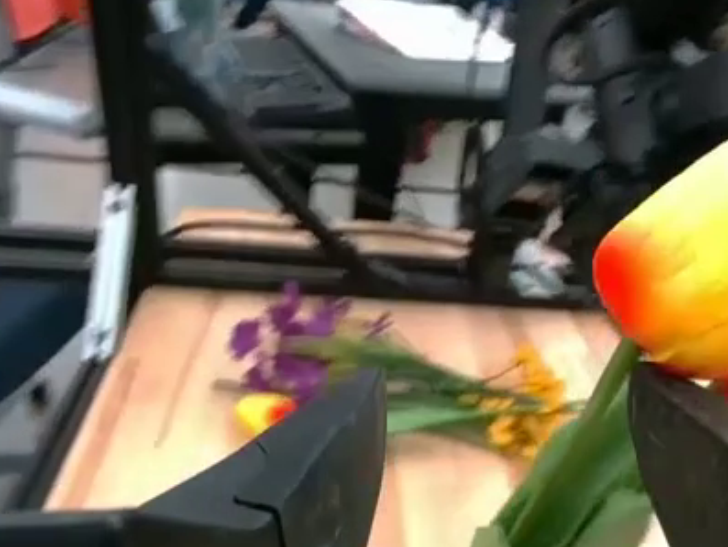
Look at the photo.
For the yellow clustered flower at [521, 430] to be centred across the width of the image, it must move to the left.
Pushing the yellow-orange tulip at [708, 265] to the yellow clustered flower at [521, 430] moves it, in depth from the camera, farther
Vertical direction in the photo, the yellow clustered flower at [521, 430] to the yellow-orange tulip at [708, 265]: up.
The gripper lines up with the yellow-orange tulip at [708, 265] by moving to the right.
